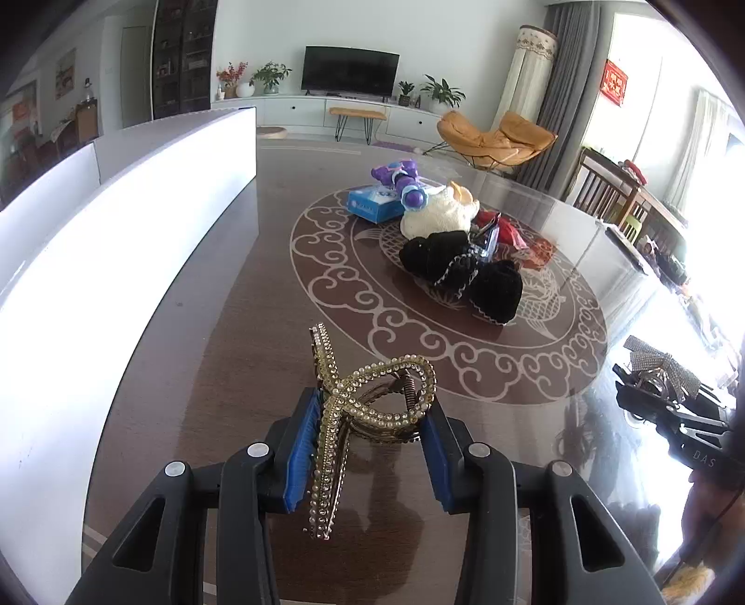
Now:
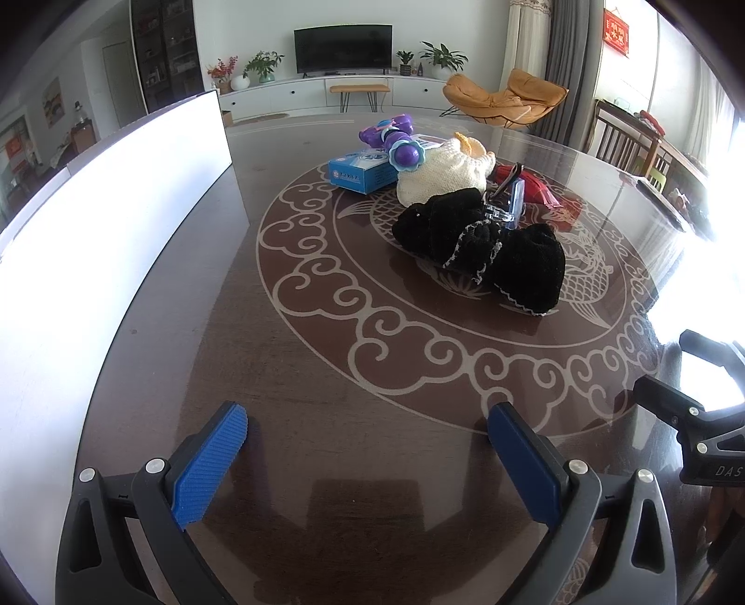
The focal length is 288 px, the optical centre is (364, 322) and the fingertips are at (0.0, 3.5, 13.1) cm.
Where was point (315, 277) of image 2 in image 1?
[340, 281]
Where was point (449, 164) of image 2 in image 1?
[445, 209]
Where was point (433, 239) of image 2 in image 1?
[429, 264]
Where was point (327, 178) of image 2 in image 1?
[344, 205]
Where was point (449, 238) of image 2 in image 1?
[441, 264]
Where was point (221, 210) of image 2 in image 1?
[246, 216]
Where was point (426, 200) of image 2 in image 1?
[427, 235]
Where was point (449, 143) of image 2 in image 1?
[446, 190]
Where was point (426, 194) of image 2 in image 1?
[425, 230]
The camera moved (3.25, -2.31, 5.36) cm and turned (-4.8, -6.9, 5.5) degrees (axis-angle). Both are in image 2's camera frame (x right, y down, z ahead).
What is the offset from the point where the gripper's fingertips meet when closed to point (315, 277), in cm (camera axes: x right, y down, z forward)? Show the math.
Same point in image 1: (340, 281)
Lens distortion: small
With the camera's turn undone = (340, 281) rotated by (4.8, 6.9, -5.5) degrees = (370, 257)
Disparity in x = 370 - 315 = 55 px
Pixels from centre = 370 - 364 = 6 px
Depth = (focal length * move right - pixels from centre * move ahead) / disparity = (288 * 3.25 - 6 * 5.36) / 55 = (936 - 32.16) / 55 = 903.84 / 55 = 16.4 cm
Right of the camera = (x - centre x) * depth / focal length = (315 - 364) * 16.4 / 288 = -2.8 cm
Down from the camera = (y - centre y) * depth / focal length = (277 - 322) * 16.4 / 288 = -2.6 cm
From the fingertips = (right, down, depth) - fingertips = (-2.8, -2.6, 16.4) - (0.0, 3.5, 13.1) = (-2.8, -6.1, 3.3) cm
Between the fingers? no
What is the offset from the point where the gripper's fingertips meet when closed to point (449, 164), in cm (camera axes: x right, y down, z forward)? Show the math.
Same point in image 1: (445, 209)
Lens distortion: too large to triangulate
Estimated depth ≈ 17.3 cm
Right of the camera ≈ 5.9 cm
Down from the camera ≈ -11.1 cm
From the fingertips = (right, down, depth) - fingertips = (5.9, -11.1, 17.3) - (0.0, 3.5, 13.1) = (5.9, -14.6, 4.2) cm
Between the fingers? no
